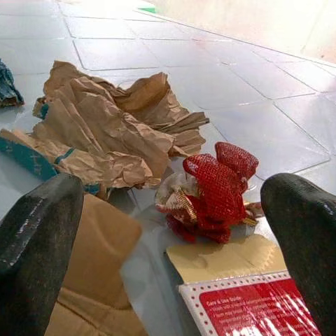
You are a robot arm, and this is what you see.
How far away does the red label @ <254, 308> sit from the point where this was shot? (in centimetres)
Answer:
13.8 cm.
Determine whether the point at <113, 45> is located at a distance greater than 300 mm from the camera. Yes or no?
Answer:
Yes.
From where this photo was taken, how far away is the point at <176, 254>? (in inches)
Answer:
6.0 in.
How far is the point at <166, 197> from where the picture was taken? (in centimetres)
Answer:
17.3 cm.
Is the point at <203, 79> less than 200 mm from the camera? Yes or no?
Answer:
No.
